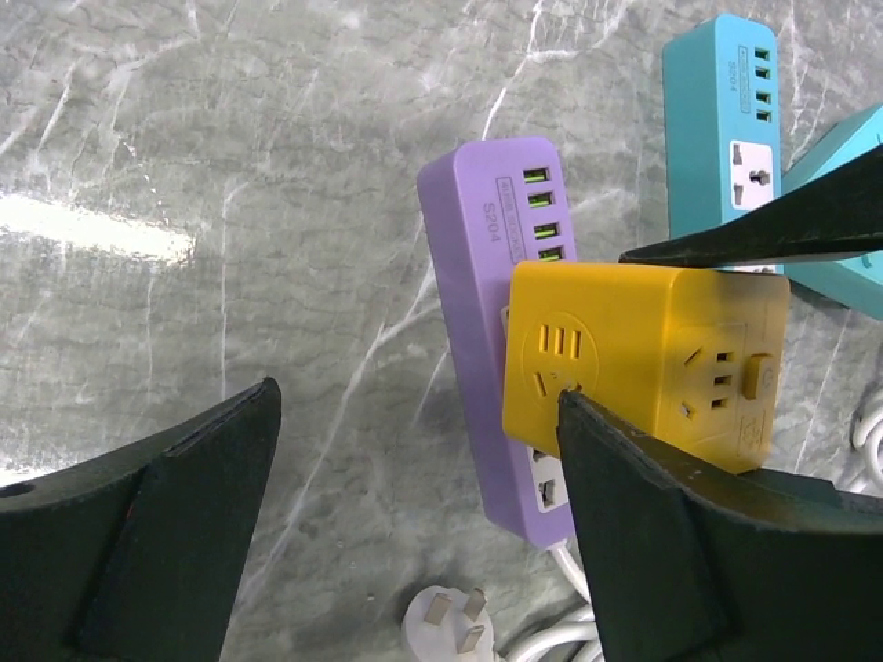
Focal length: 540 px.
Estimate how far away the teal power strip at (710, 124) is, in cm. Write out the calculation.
True size ≈ 5.7 cm
Edges: (665, 127), (778, 122)
Size in the image = √((778 - 665)² + (127 - 122)²) = 113 px
Distance from the camera = focal length × true size / size in the image = 540 × 5.7 / 113 = 27.2 cm
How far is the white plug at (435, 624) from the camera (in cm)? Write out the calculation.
True size ≈ 3.4 cm
Edges: (403, 624), (491, 624)
Size in the image = 491 - 403 = 88 px
Distance from the camera = focal length × true size / size in the image = 540 × 3.4 / 88 = 20.9 cm
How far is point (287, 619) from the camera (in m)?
0.197
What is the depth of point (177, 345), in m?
0.179
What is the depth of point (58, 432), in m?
0.165
